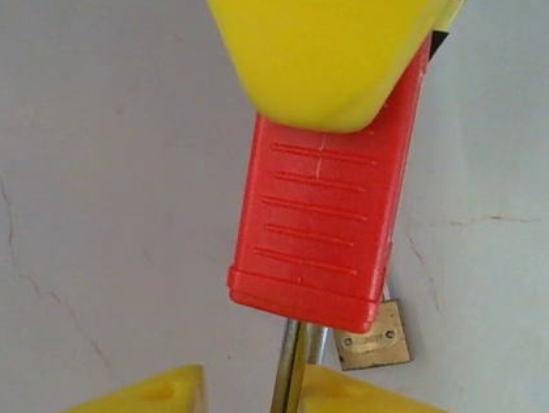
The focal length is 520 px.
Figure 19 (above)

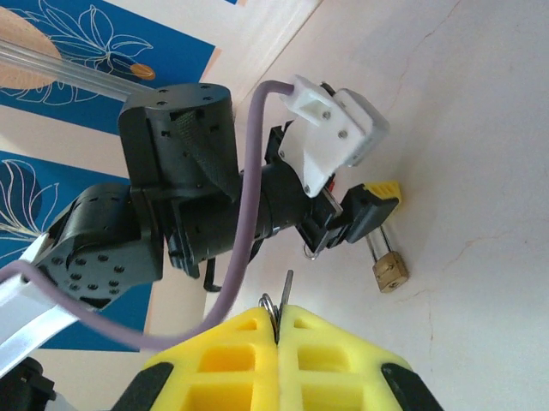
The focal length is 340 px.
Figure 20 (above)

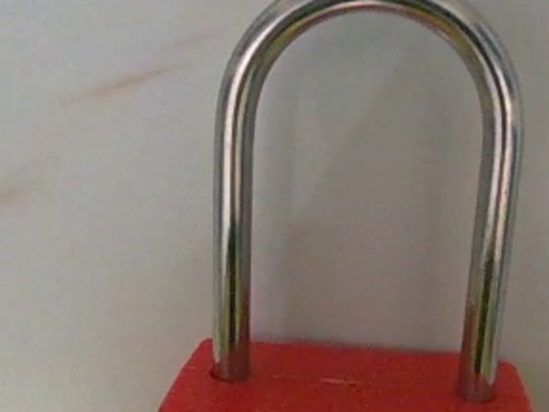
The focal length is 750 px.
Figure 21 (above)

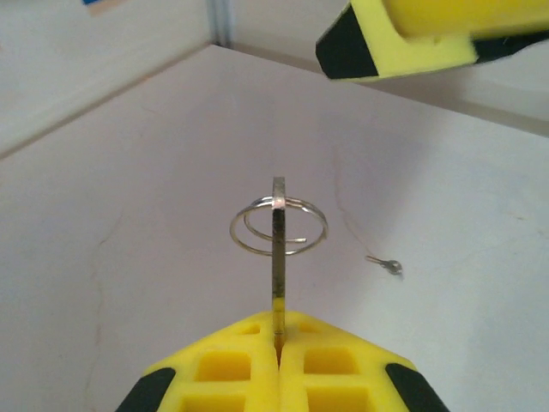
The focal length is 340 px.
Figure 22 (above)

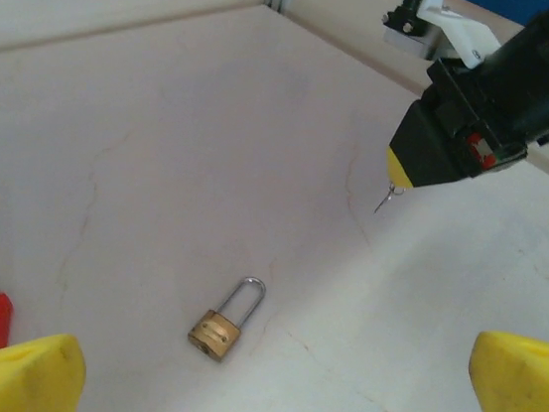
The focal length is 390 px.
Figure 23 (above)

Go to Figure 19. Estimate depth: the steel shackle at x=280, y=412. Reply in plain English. The z-distance from the camera to the steel shackle at x=280, y=412 is 8.2 cm.
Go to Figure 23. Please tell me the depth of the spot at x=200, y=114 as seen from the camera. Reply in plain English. The spot at x=200, y=114 is at a depth of 47.1 cm.
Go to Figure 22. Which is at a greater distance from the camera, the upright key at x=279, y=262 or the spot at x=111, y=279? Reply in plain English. Between the upright key at x=279, y=262 and the spot at x=111, y=279, the greater distance from the camera belongs to the spot at x=111, y=279.
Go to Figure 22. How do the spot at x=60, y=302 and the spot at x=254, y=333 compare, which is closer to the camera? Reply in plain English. Comparing the spot at x=60, y=302 and the spot at x=254, y=333, the smaller distance from the camera belongs to the spot at x=254, y=333.
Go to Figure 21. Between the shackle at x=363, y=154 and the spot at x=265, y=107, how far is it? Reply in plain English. The Euclidean distance from the spot at x=265, y=107 to the shackle at x=363, y=154 measures 1.3 cm.
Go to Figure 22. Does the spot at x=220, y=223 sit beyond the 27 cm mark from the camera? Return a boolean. true
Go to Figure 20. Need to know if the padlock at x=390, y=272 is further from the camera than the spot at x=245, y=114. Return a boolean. false
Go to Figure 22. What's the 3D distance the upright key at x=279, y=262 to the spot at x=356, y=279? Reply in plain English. A string stretched from the upright key at x=279, y=262 to the spot at x=356, y=279 would measure 26.2 cm.
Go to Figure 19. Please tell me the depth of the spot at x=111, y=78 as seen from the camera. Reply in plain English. Seen from the camera, the spot at x=111, y=78 lies at a depth of 30.1 cm.
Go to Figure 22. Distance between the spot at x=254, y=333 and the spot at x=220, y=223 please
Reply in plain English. The distance separating the spot at x=254, y=333 and the spot at x=220, y=223 is roughly 29.1 cm.
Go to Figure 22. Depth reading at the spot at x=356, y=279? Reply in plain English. The spot at x=356, y=279 lies at roughly 31.6 cm from the camera.
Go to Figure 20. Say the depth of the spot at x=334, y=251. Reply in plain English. The spot at x=334, y=251 has a depth from the camera of 38.9 cm.
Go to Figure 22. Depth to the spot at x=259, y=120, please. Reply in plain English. The distance between the lens and the spot at x=259, y=120 is 49.9 cm.
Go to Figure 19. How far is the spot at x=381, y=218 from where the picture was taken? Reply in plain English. The spot at x=381, y=218 has a depth from the camera of 6.5 cm.
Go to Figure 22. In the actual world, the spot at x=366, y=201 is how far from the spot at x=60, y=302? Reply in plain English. The direct distance between the spot at x=366, y=201 and the spot at x=60, y=302 works out to 32.3 cm.
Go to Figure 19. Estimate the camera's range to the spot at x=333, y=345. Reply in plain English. From where the picture was taken, the spot at x=333, y=345 is about 23.2 cm away.
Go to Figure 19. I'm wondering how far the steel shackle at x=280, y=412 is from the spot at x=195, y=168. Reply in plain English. Taking depth into account, the spot at x=195, y=168 and the steel shackle at x=280, y=412 are 20.1 cm apart.
